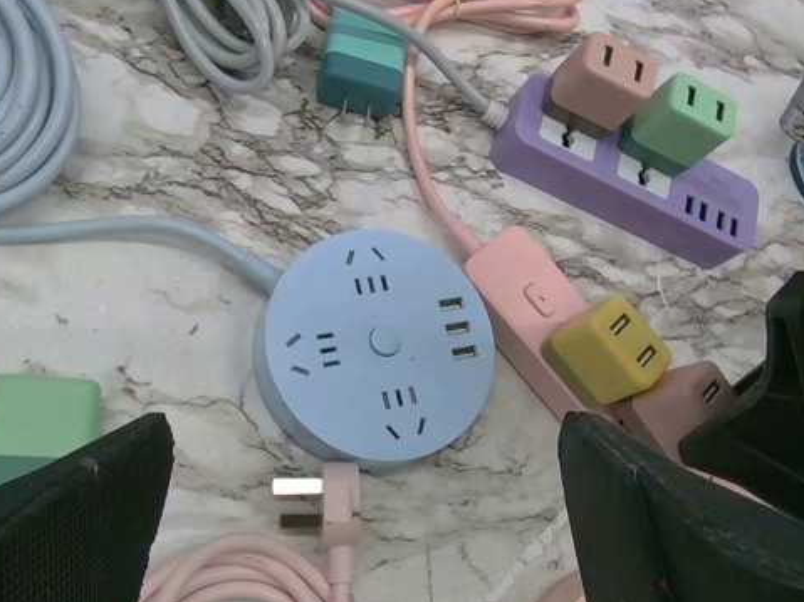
[request] If someone pokes the left side of the round blue socket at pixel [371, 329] from the camera's perspective, does it slide closer or farther with respect to the yellow plug?
[reply] closer
[request] To slide the green adapter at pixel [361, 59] horizontally in the image until it touches the purple power strip, which way does the green adapter move, left or right?
[reply] right
[request] Trimming a strip off just one side edge, which side, left or right, would you crop to cut out the purple power strip but keep the green adapter?
[reply] right
[request] If a banner gradually covered the image from the top down, which of the green adapter or the round blue socket would be hidden first?
[reply] the green adapter
[request] The arm sets a ruler down so it separates the yellow plug from the round blue socket. Which side of the ruler is the round blue socket on in the image, left or right?
[reply] left
